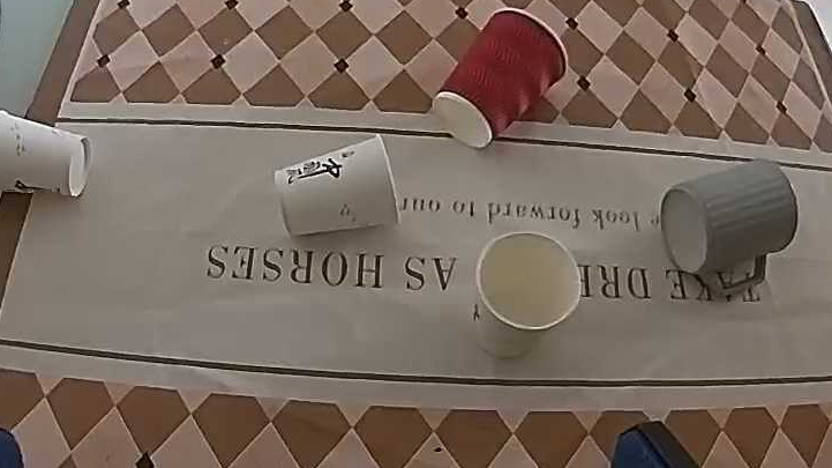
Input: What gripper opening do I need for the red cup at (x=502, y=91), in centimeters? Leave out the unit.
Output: 8
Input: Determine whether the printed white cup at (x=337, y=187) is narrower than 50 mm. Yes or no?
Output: no
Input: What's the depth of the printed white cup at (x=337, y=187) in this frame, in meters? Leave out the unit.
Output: 0.55
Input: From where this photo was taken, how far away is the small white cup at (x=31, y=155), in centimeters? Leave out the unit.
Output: 58
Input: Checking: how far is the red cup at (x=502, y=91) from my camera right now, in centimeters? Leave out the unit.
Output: 59
